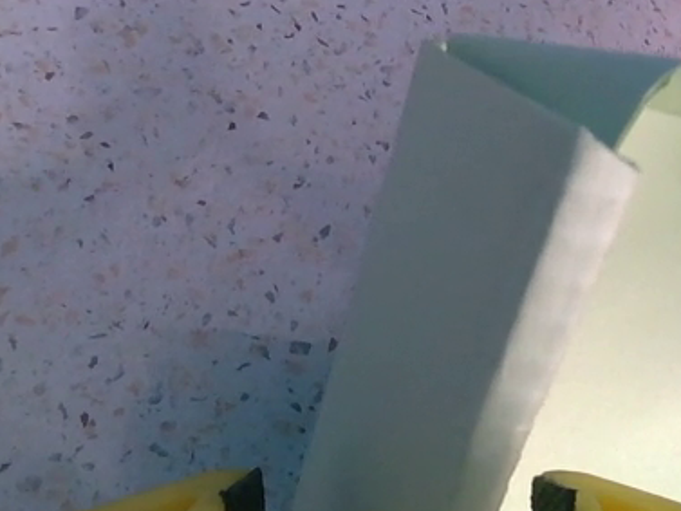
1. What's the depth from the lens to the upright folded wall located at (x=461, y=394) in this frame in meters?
0.070
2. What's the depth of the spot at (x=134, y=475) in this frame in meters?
0.132
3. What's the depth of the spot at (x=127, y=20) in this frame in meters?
0.161
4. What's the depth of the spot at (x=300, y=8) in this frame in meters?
0.182
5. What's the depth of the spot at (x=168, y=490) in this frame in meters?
0.084
